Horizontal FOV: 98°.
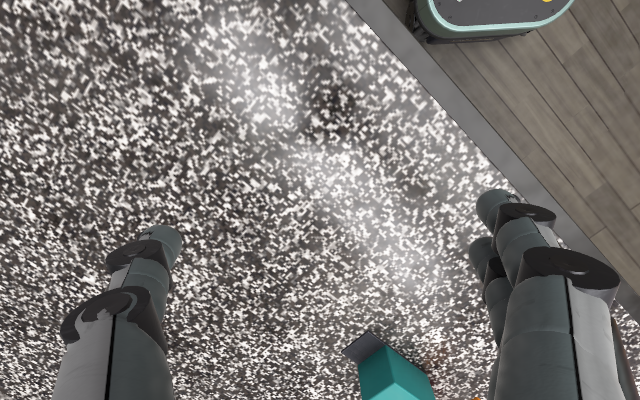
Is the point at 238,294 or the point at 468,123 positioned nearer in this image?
the point at 468,123

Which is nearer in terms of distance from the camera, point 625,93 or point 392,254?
point 392,254

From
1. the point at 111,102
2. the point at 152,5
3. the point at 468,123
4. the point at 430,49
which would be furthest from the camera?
the point at 430,49

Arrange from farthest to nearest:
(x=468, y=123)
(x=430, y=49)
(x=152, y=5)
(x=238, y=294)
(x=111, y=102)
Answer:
(x=430, y=49)
(x=238, y=294)
(x=468, y=123)
(x=111, y=102)
(x=152, y=5)

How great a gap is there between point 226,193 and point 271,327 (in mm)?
177

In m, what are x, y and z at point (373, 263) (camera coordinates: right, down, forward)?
(0.059, 0.070, 0.306)

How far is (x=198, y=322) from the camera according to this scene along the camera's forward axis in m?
0.34

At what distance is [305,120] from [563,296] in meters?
0.23

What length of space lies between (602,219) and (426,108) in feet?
5.14

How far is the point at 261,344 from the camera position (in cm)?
35.1

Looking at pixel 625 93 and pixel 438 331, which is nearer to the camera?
pixel 438 331

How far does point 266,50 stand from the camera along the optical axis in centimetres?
23.2

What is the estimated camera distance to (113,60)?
236 mm

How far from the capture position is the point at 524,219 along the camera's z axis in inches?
3.50

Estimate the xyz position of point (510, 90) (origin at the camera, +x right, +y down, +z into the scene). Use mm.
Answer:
(732, -421, 1071)

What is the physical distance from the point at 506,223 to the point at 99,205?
0.34 meters

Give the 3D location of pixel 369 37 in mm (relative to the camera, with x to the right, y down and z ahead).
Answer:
(40, -132, 227)

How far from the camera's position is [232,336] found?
34.7 cm

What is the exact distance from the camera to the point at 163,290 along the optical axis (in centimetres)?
9.3

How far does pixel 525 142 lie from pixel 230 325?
4.273 ft

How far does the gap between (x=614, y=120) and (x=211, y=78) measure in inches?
60.80

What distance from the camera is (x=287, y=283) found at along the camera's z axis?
317 millimetres

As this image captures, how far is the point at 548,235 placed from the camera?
8.4cm
